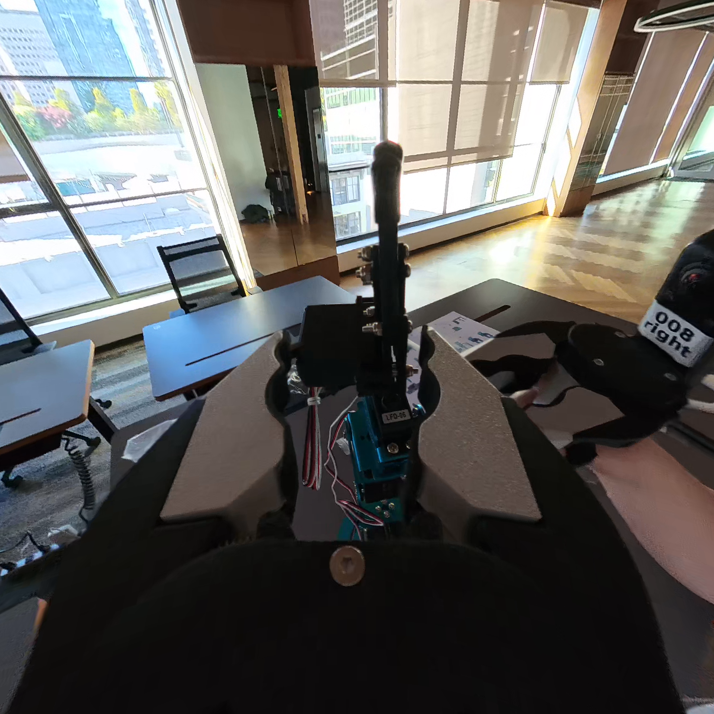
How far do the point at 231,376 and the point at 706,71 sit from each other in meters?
8.795

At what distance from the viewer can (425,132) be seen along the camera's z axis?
3.945 metres

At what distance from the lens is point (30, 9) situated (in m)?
1.960

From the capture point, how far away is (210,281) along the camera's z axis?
2.263 metres

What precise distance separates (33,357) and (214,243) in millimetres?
1243

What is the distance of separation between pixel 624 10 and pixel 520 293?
6253 millimetres

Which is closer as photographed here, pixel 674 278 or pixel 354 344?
pixel 354 344

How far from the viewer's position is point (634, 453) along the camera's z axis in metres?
0.229

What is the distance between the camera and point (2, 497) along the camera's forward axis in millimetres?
1683

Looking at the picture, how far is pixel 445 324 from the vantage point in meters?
0.868

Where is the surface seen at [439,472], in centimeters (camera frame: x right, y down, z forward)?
(1.9, 2.7, 6.9)

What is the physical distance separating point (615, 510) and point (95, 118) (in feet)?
12.201

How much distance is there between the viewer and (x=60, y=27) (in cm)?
205.4

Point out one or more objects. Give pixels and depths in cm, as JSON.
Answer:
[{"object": "blue bracket", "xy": [374, 444], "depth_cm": 19.8}, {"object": "dark table", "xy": [541, 305], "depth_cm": 92.1}, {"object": "black chair", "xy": [197, 266], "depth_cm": 220.7}, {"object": "printed sheet", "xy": [463, 328], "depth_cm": 84.6}]

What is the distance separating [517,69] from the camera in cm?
415.7

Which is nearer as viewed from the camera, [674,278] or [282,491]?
[282,491]

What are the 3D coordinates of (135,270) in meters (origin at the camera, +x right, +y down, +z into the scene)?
(-2.178, -0.855, 2.951)

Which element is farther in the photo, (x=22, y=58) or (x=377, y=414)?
(x=22, y=58)
